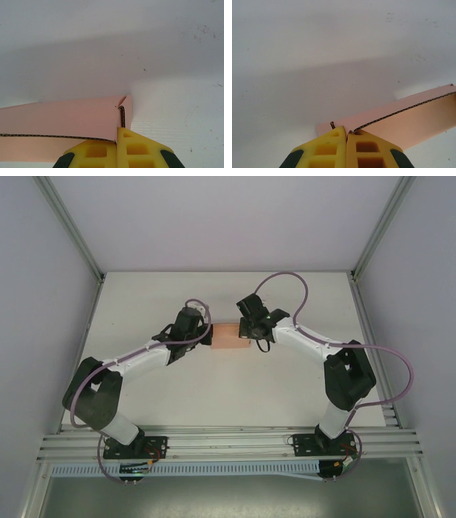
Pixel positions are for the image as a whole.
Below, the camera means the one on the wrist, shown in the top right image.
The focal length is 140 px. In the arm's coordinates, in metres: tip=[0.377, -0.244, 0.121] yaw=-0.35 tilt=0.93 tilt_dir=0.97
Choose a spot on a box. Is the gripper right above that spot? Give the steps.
Box: at (414, 116)
Going straight down, the gripper lands at: (319, 140)
Error right in the picture ≈ 0.077 m
Error up in the picture ≈ 0.021 m
Picture right, in the arm's axes = (cos(yaw), sin(yaw)) = (cos(-0.35), sin(-0.35)) = (0.939, -0.343)
Picture up, in the arm's axes = (-sin(yaw), cos(yaw)) = (0.343, 0.939)
Move = error right × picture right + error up × picture up = 0.077 × (0.939, -0.343) + 0.021 × (0.343, 0.939) = (0.080, -0.007) m
Target = tip + move = (0.377, -0.244) + (0.080, -0.007) = (0.457, -0.251) m
Length of the move = √(0.080² + (-0.007)²) = 0.080 m
Lined up (within 0.02 m)? 0.080 ≥ 0.02, so no
